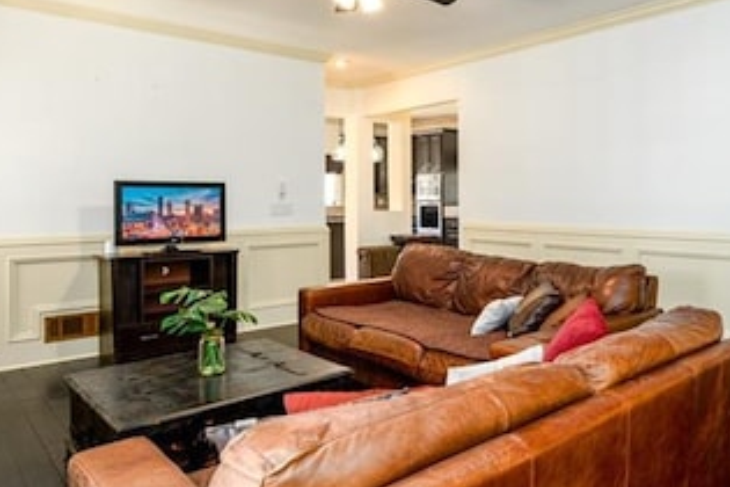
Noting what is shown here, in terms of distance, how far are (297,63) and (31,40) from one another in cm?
211

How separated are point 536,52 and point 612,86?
37.1 inches

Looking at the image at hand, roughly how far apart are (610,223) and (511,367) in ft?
12.0

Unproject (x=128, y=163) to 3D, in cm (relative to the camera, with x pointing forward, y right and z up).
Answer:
(554, -180, 66)

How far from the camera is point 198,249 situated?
5.34 meters

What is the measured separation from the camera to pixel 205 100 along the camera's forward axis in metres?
5.85

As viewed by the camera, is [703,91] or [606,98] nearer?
[703,91]

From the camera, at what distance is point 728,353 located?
1.83 m

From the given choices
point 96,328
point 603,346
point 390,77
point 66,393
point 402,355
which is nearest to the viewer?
point 603,346

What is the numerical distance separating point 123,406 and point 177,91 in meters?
3.53

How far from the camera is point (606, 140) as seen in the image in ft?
16.0

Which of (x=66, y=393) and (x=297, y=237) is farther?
(x=297, y=237)

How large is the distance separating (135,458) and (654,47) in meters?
4.39

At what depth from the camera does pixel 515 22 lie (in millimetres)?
5066

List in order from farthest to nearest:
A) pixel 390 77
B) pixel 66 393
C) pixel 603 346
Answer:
pixel 390 77
pixel 66 393
pixel 603 346

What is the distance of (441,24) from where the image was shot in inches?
207

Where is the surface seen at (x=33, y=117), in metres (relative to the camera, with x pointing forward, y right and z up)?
(5.19, -2.32, 0.95)

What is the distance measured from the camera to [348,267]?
8553 millimetres

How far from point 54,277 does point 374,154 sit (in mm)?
4308

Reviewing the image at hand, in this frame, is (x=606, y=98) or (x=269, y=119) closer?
(x=606, y=98)

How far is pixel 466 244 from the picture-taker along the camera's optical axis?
644 cm

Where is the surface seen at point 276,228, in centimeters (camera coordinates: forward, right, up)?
(627, -76, 16)

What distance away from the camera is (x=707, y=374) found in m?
1.72
